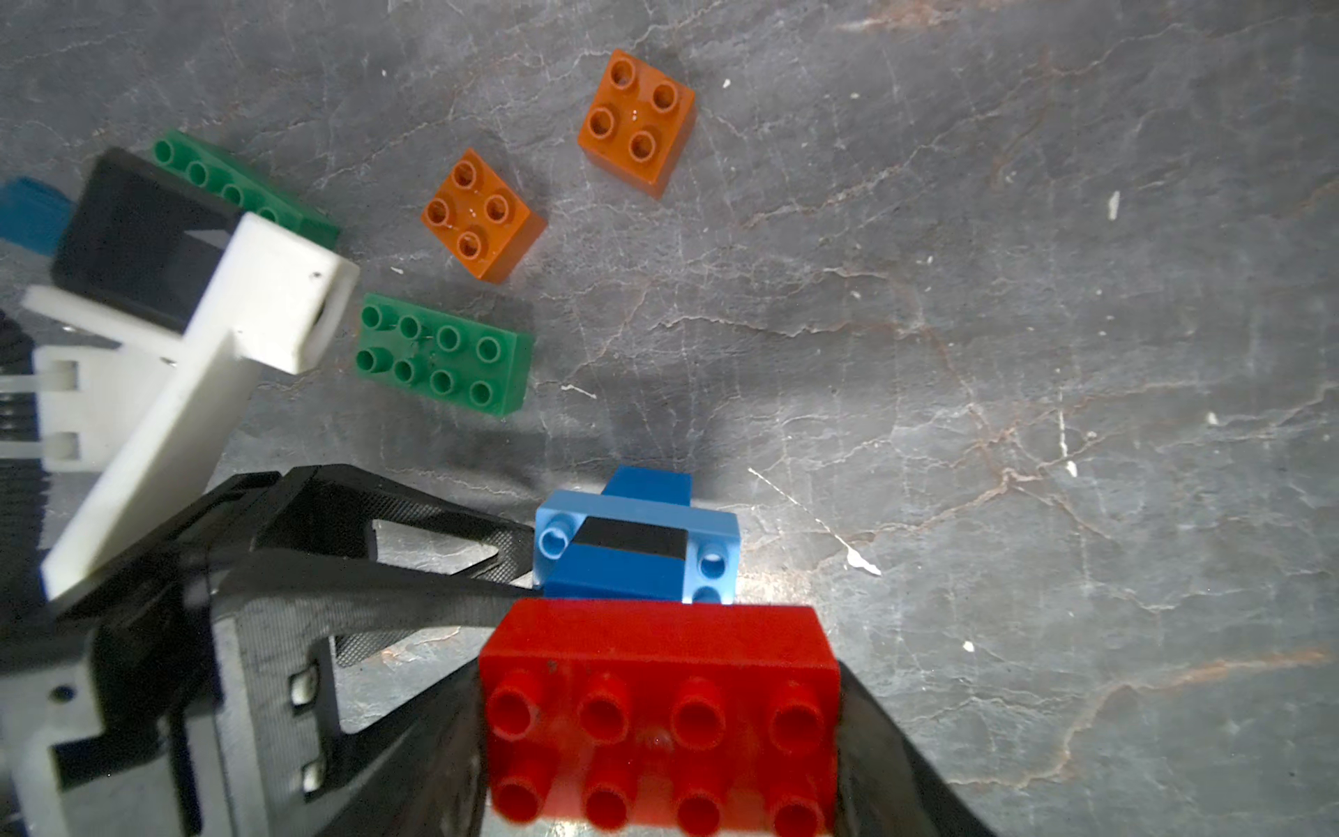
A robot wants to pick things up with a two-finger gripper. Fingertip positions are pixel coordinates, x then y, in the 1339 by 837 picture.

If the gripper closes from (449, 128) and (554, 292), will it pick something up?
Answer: Yes

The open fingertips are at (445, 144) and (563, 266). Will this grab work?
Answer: Yes

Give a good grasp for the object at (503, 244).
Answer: [[439, 173], [541, 274]]

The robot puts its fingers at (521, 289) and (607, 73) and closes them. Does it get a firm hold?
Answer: No

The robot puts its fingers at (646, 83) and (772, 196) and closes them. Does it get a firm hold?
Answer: No

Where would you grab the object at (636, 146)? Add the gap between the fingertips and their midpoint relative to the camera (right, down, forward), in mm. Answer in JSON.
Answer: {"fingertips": [[577, 100], [704, 171]], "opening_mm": 54, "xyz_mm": [-6, -98, 175]}

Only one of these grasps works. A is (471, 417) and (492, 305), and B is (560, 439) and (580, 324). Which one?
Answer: A

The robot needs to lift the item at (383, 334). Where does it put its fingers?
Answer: [[441, 420], [462, 284]]

